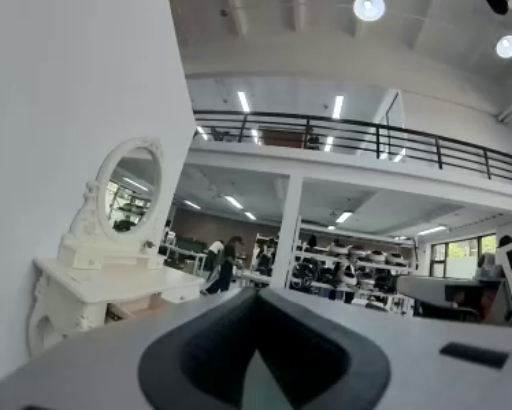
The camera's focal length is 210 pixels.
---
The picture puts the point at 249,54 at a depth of 449 centimeters.
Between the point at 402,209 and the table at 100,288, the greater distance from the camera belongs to the point at 402,209.
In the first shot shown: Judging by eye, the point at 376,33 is 375 centimeters from the camera.
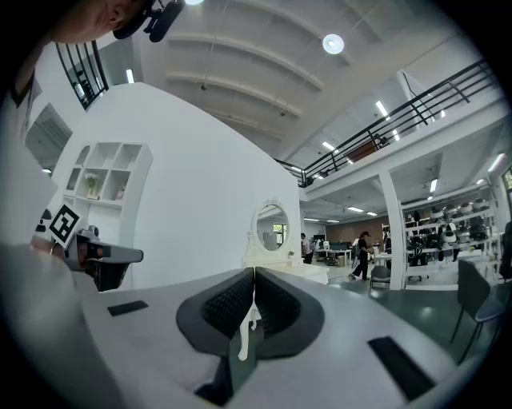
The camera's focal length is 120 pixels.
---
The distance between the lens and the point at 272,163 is 174 centimeters.
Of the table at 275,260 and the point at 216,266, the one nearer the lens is the point at 216,266.
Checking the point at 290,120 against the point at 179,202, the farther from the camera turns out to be the point at 290,120.
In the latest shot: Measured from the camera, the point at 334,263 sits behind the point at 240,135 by 351 centimeters.
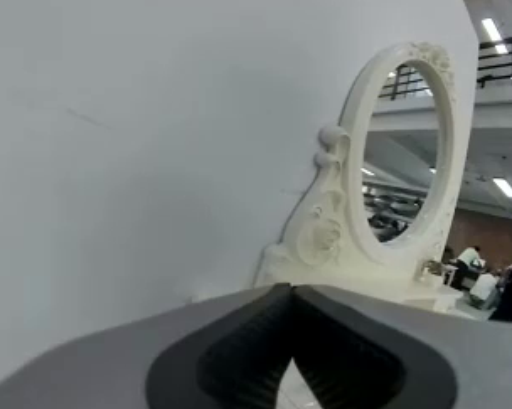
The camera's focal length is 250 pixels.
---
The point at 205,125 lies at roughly 45 centimeters from the camera.
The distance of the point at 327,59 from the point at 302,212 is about 36 centimeters.
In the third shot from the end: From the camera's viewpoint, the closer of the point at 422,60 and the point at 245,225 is the point at 422,60.
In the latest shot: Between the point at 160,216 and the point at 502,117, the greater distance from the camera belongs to the point at 502,117.
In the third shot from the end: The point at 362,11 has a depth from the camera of 239 centimeters.
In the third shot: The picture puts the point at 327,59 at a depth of 51 centimeters.
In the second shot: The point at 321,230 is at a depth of 687 centimeters.
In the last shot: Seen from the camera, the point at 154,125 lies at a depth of 41 centimeters.
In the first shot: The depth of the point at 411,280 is 22 centimeters.
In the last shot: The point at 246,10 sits 41 centimeters from the camera.
